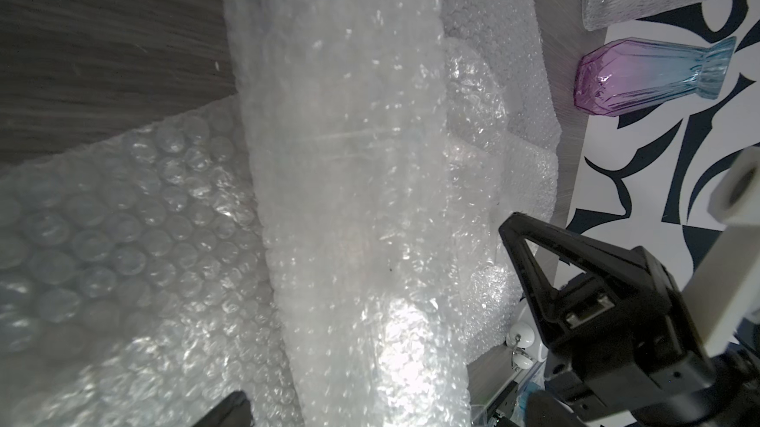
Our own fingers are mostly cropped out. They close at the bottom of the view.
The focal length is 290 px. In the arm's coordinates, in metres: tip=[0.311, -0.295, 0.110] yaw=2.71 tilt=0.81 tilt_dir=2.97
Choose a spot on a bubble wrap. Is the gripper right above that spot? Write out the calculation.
Bubble wrap: pixel (118, 322)
Where the gripper would land: (266, 313)
Offset right in the picture ~ -0.054 m
Offset up in the picture ~ 0.018 m, ignoring height (the point only appears below the landing spot because of the viewpoint)
Picture right, in the arm's axes = (cos(yaw), sin(yaw)) = (cos(2.71), sin(2.71)) = (-0.908, 0.418)
Picture up, in the arm's axes = (-sin(yaw), cos(yaw)) = (-0.418, -0.908)
Move = offset right * picture right + offset up * picture up = -0.054 * (-0.908, 0.418) + 0.018 * (-0.418, -0.908) = (0.042, -0.039) m
Goal = tip + move = (0.311, -0.295) + (0.042, -0.039) = (0.353, -0.334) m
Length of the move = sqrt(0.042**2 + (-0.039)**2) = 0.057 m
Lined up (within 0.02 m)? 0.057 >= 0.02, so no
